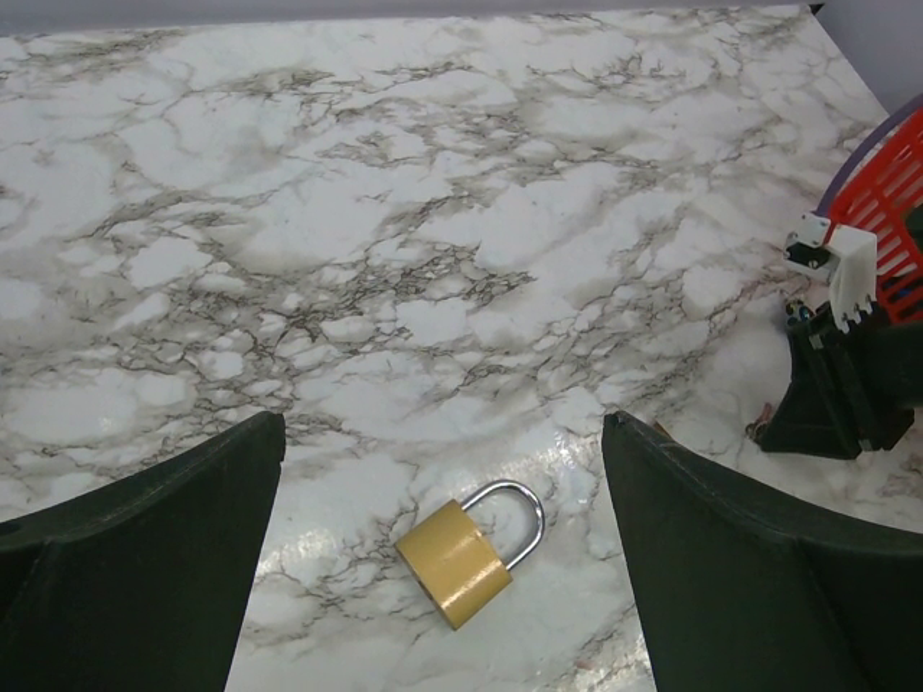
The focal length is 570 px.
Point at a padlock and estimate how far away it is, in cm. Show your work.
Location: (463, 557)
Endpoints: (422, 587), (540, 501)
Size in the image = sqrt((540 - 422)^2 + (587 - 501)^2) = 146 px
Physical size ≈ 10.2 cm
Depth = focal length * physical size / size in the image = 570 * 10.2 / 146 = 39.8 cm
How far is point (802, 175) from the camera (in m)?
0.62
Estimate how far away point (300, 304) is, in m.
0.43
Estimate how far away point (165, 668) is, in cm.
9.1
